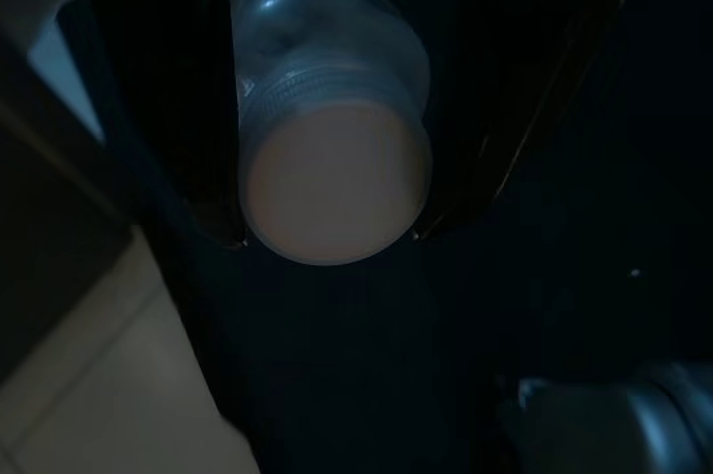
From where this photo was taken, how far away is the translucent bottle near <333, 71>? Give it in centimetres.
7.4 cm
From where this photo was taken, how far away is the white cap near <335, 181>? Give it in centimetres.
8.3 cm
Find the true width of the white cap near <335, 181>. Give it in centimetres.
3.1 cm
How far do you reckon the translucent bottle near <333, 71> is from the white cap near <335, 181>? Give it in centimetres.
1.6 cm
